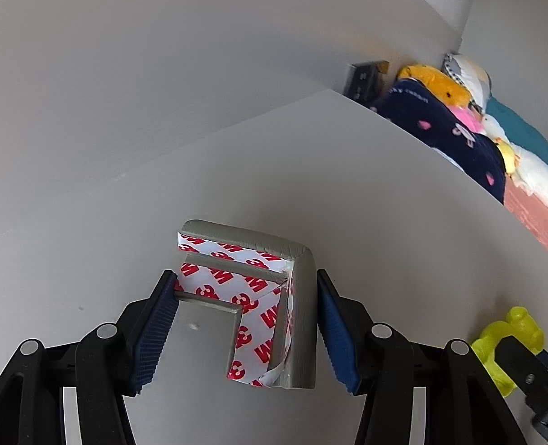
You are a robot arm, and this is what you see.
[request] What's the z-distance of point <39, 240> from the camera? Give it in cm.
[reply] 14.0cm
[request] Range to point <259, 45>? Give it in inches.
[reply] 8.4in
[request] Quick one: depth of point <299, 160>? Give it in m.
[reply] 0.242m
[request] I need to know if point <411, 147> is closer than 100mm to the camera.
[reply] no
